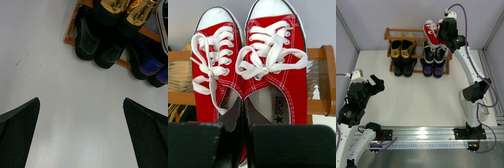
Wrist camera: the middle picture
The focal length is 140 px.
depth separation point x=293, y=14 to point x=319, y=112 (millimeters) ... 26
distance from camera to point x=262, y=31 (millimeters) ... 169
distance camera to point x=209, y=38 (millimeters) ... 178
